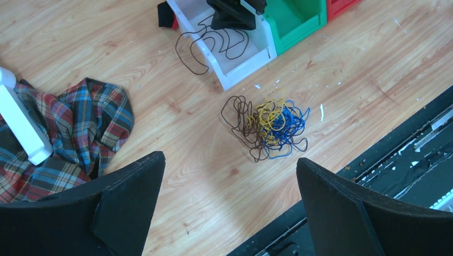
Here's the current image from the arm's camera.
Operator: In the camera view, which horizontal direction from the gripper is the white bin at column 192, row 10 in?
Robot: left
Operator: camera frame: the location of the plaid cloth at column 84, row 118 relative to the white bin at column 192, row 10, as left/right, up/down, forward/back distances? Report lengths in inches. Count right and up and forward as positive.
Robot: (-6.8, -8.4, -2.4)
